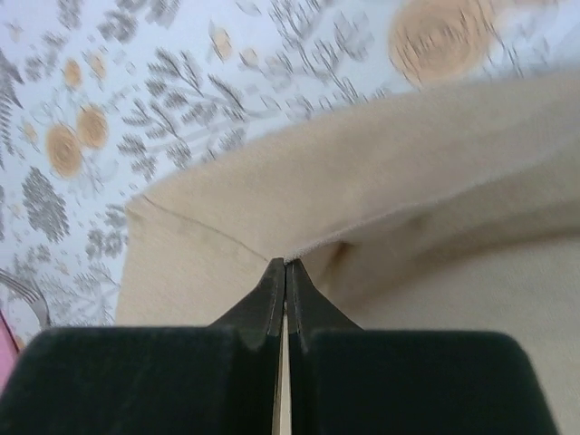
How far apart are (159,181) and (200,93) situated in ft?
0.210

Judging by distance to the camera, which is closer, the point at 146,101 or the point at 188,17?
the point at 188,17

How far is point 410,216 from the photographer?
15.8 centimetres

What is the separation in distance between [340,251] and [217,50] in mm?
124

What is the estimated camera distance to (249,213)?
0.654 feet

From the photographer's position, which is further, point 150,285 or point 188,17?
point 150,285

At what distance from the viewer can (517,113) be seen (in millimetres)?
135

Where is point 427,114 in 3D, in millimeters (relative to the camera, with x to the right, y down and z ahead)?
(58, -45, 150)

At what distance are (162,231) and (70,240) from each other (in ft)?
0.352

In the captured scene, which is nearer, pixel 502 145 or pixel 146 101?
pixel 502 145

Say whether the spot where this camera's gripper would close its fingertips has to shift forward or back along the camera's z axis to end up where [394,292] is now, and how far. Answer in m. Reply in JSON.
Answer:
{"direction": "forward", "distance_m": 0.024}

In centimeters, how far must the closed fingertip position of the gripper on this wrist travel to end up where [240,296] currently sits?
8.2

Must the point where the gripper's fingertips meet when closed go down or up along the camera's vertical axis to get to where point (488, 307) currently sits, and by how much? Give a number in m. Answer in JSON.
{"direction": "down", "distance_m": 0.019}

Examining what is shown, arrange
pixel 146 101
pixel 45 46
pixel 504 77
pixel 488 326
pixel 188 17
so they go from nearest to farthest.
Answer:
pixel 504 77 < pixel 488 326 < pixel 188 17 < pixel 146 101 < pixel 45 46

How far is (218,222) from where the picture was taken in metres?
0.209

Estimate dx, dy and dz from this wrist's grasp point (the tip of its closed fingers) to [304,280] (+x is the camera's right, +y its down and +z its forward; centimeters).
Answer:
(0.6, 0.0, -3.5)

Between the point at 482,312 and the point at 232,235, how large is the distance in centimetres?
13.4

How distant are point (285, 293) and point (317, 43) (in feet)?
0.397

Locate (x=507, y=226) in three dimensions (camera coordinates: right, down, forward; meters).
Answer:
(0.088, 0.002, 0.143)

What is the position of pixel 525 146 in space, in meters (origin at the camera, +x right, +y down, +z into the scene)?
(0.090, -0.029, 0.135)

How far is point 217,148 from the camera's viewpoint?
20.2 centimetres

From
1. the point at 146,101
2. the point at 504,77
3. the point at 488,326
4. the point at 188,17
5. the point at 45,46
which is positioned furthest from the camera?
the point at 45,46

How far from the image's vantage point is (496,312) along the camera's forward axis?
155 millimetres

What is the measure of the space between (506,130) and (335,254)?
0.091 meters

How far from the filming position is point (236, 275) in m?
0.218

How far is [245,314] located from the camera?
8.6 cm

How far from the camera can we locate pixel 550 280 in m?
0.143
